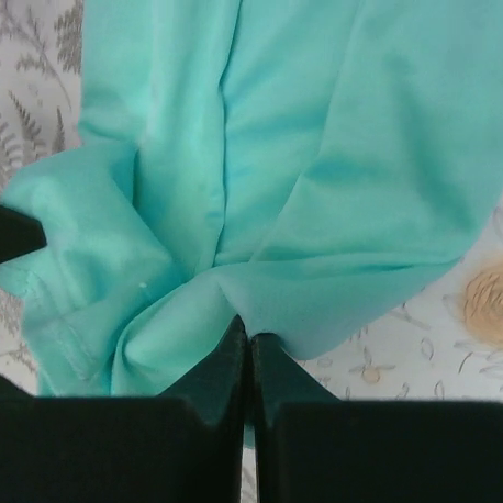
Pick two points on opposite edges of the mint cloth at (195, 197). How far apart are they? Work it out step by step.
Actual size: about 21.2 cm
Opposite edges: (1, 197), (498, 197)
Size in pixels = 498 - 1 = 497 px
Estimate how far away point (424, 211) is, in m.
0.183
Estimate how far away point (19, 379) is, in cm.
36.0
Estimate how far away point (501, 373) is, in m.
0.205
